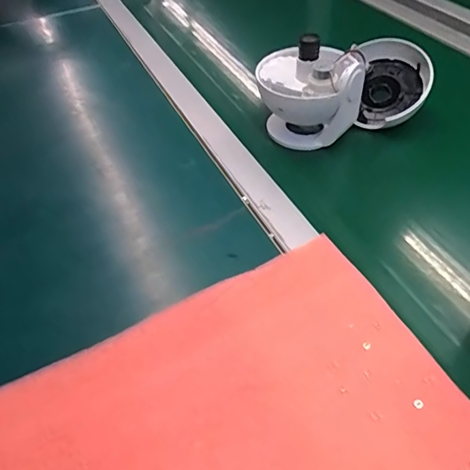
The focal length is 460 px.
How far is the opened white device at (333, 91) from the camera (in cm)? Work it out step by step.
Opposite edges: (266, 105), (428, 56)
Actual size ≈ 20.3 cm
Size in pixels = sqrt((428 - 266)^2 + (105 - 56)^2) = 169 px
Distance from the camera = focal length * actual size / size in pixels = 460 * 20.3 / 169 = 55.3 cm
